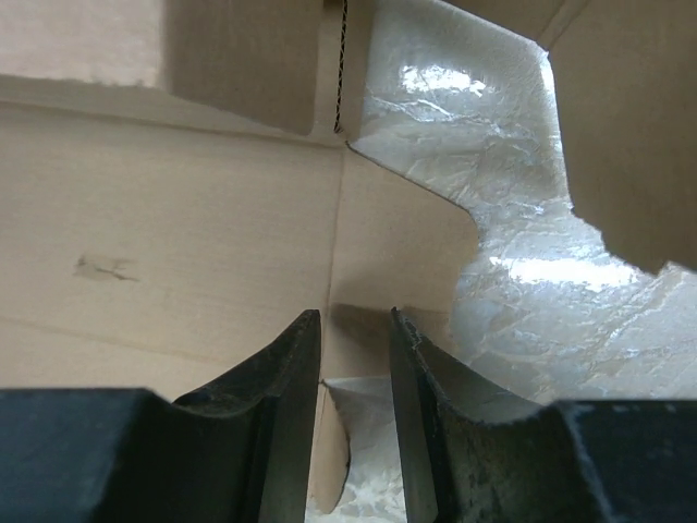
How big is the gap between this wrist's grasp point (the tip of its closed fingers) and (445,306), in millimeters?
33

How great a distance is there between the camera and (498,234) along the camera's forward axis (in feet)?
0.462

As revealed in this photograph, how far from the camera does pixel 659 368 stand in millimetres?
143

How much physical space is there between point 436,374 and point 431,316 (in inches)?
2.57

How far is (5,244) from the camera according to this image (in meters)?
0.175

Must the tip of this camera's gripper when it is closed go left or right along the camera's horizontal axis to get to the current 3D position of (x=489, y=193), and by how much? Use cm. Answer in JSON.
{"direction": "right", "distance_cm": 4.4}

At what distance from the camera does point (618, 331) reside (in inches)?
5.59

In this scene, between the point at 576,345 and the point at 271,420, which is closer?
the point at 271,420

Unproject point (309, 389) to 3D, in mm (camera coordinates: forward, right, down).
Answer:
(115, -13, 33)

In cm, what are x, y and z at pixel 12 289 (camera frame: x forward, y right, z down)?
(18.0, -14.6, 0.9)

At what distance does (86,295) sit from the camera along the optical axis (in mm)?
174

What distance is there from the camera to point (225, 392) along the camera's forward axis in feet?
0.254

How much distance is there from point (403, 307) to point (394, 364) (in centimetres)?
3.2

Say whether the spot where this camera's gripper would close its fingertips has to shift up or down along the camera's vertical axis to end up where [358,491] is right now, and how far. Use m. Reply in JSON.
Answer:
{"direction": "down", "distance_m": 0.077}

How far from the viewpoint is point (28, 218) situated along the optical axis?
0.556ft

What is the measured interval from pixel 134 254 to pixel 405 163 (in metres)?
0.109

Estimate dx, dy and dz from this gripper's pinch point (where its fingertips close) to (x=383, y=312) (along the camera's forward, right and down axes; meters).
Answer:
(0.005, 0.011, -0.002)

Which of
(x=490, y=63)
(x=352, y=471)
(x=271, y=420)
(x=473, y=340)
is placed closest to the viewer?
(x=271, y=420)

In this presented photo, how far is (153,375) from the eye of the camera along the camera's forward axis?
0.587 ft

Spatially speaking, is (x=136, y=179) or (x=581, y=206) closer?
(x=581, y=206)

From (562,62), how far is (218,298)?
138mm

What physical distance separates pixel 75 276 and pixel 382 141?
0.442 feet

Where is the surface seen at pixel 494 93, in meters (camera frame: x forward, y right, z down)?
(0.129, 0.042, -0.053)

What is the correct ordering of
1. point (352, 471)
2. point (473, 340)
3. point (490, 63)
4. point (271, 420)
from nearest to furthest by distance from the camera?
point (271, 420) → point (490, 63) → point (473, 340) → point (352, 471)

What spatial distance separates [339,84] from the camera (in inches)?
5.37

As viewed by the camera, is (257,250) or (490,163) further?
(257,250)

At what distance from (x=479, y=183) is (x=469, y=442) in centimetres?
10.5
